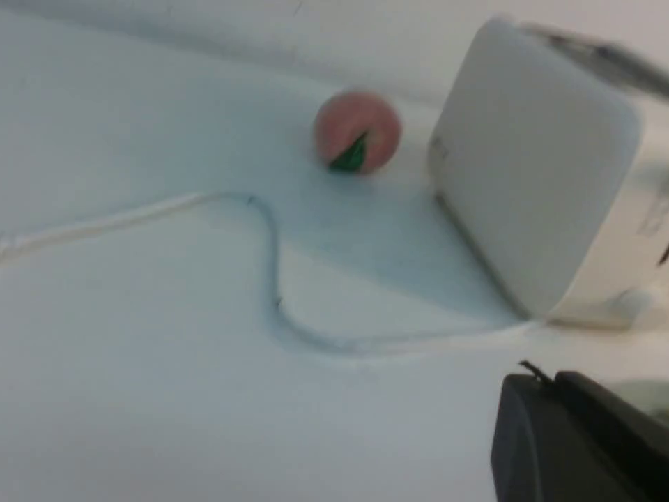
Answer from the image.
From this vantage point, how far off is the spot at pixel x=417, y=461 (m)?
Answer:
0.299
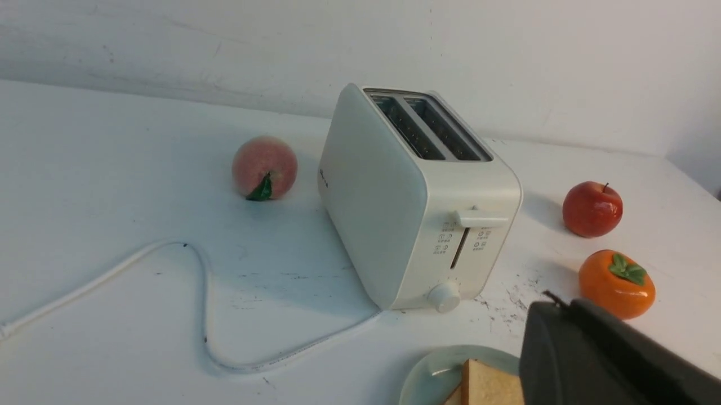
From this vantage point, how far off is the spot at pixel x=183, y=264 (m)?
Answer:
0.500
